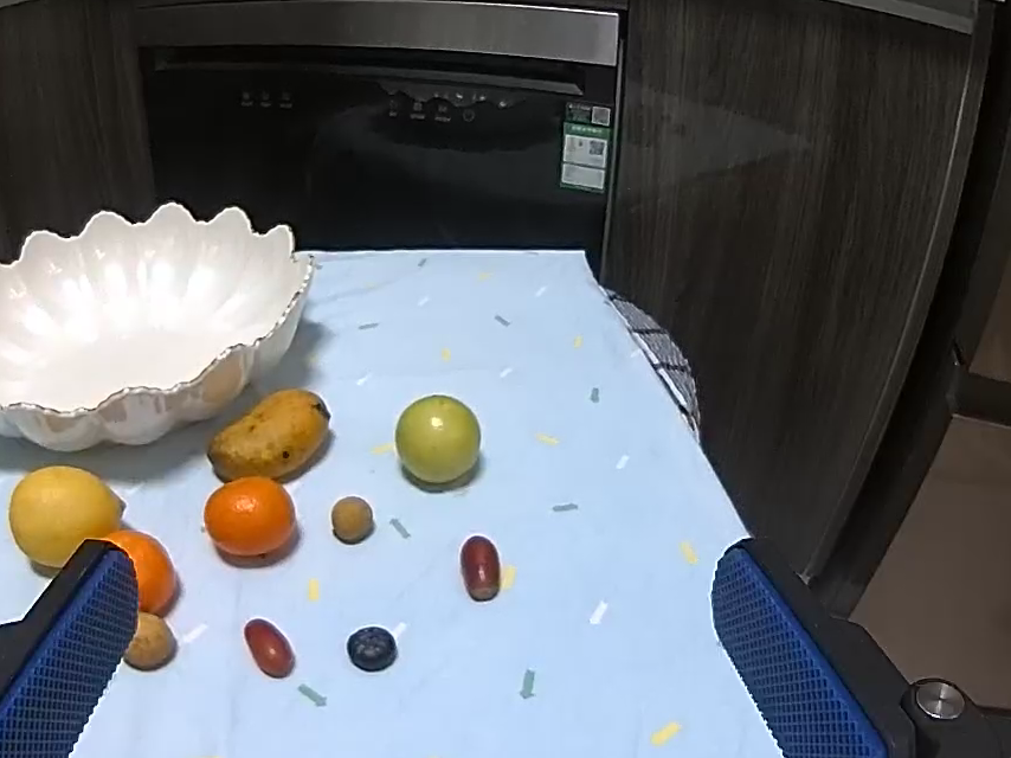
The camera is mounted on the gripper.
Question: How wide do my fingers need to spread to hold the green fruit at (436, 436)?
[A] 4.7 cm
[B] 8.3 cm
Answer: [A]

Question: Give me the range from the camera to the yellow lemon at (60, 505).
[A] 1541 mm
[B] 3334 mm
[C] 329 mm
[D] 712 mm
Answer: [C]

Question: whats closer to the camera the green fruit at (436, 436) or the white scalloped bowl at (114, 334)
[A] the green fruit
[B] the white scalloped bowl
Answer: [A]

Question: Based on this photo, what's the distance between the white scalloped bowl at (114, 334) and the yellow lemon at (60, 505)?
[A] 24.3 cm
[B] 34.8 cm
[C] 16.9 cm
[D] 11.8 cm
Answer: [A]

